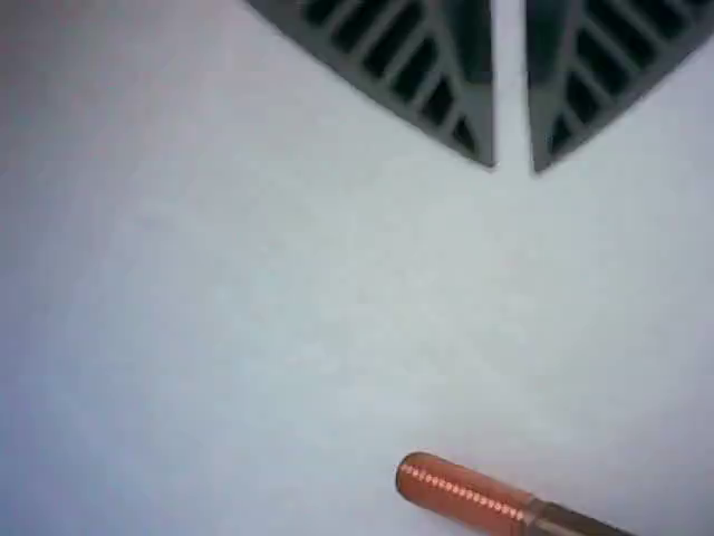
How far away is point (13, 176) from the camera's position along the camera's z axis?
0.177m

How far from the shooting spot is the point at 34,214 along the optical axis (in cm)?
17.9

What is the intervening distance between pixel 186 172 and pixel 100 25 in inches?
2.36

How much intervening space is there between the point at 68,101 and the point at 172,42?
4.3cm

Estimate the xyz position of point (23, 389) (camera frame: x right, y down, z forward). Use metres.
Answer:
(-0.119, 0.043, 0.180)

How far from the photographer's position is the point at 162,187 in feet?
0.631

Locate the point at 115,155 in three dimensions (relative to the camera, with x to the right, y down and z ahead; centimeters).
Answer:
(-8.9, -4.1, 18.7)

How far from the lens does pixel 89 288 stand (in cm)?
18.6

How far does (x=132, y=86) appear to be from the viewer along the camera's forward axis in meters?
0.189

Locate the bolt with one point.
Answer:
(462, 493)

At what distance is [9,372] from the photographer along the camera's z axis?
178 millimetres

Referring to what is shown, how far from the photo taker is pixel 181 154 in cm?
19.4

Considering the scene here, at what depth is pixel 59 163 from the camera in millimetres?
181
